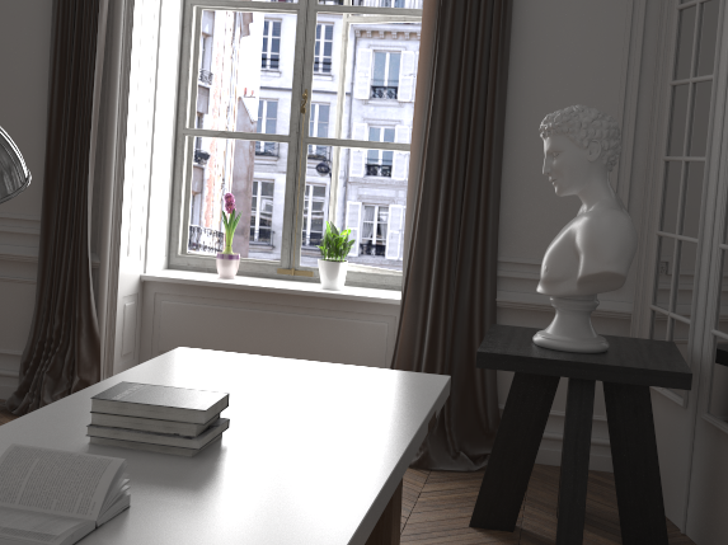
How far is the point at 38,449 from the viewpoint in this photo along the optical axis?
2051 millimetres

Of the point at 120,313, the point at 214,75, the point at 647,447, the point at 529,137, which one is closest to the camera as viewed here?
the point at 647,447

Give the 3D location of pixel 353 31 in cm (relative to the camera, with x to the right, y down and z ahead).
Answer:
(-8, -195, 902)

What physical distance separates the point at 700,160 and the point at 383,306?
1970mm

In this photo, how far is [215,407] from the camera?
97.7 inches

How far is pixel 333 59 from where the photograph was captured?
9.07m

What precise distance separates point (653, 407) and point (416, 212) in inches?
55.1

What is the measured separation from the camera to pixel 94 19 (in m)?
5.62

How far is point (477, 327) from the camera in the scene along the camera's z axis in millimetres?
5362

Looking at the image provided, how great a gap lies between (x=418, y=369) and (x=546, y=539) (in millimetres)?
1238

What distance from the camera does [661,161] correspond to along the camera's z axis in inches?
197

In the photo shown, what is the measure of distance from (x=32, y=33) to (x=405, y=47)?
3.85m

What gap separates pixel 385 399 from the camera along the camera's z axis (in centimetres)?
313

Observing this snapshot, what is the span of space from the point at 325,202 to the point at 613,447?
5.18m

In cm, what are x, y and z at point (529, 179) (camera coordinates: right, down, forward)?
(79, -45, 538)

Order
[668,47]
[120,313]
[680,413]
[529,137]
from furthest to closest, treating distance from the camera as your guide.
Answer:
[120,313], [529,137], [668,47], [680,413]

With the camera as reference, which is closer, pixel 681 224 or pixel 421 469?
pixel 681 224

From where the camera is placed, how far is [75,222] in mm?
5704

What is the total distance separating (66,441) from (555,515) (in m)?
2.72

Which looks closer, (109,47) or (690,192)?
(690,192)

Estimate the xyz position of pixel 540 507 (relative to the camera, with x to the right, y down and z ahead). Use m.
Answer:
(0.74, 0.99, 4.77)

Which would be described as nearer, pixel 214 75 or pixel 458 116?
pixel 458 116

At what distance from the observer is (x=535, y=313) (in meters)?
5.44
